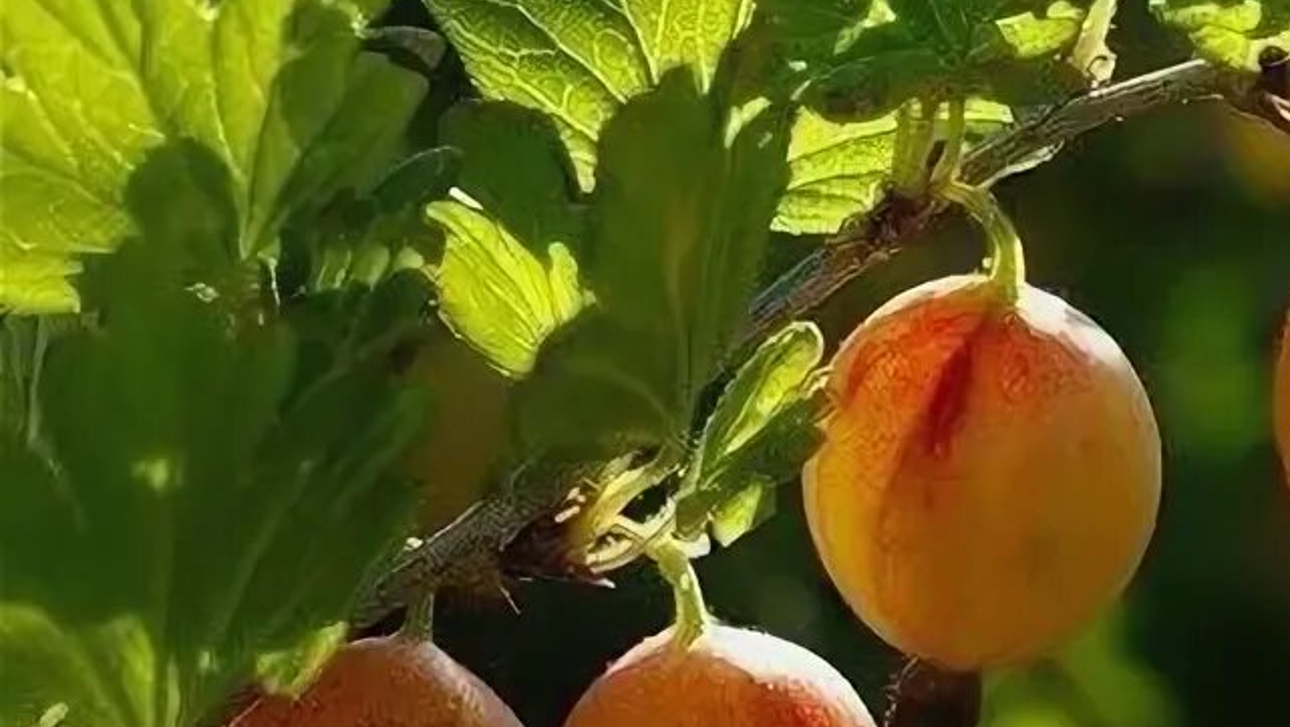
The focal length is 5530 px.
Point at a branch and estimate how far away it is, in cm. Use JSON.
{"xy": [1013, 158], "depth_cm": 28.8}
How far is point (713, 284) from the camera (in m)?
0.272
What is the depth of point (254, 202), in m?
0.267
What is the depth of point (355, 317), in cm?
26.6
